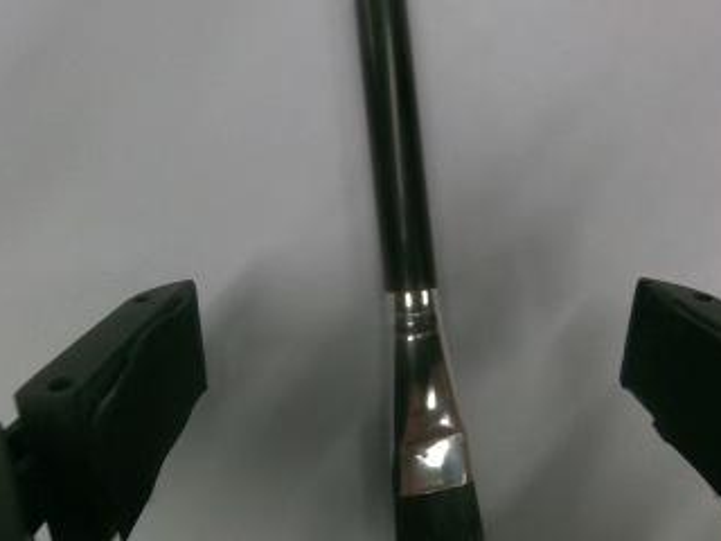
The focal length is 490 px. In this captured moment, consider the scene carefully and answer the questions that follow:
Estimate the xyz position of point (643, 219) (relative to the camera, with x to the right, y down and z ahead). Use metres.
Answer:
(0.069, -0.012, 0.118)

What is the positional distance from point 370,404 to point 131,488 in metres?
0.06

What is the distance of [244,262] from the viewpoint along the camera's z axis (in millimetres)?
115

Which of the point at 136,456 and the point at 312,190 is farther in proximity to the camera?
the point at 312,190

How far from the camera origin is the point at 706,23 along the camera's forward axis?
11.7 centimetres

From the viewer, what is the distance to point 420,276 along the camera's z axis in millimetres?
109

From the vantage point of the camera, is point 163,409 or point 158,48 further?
point 158,48

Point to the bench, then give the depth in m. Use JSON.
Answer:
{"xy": [111, 136], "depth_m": 0.113}

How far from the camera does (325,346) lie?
11.6cm

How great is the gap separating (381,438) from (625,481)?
0.06 meters

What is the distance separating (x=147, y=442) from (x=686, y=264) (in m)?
0.12

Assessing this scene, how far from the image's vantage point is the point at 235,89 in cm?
11.4

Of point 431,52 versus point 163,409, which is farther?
point 431,52

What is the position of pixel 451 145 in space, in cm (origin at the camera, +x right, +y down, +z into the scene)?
(2.2, -3.0, 11.6)

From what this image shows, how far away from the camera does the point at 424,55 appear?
11.5 centimetres

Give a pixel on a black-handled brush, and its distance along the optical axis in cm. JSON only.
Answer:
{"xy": [408, 226], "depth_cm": 10.8}

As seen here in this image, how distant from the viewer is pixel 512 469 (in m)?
0.12

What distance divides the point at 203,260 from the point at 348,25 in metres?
0.07

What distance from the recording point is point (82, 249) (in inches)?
4.47
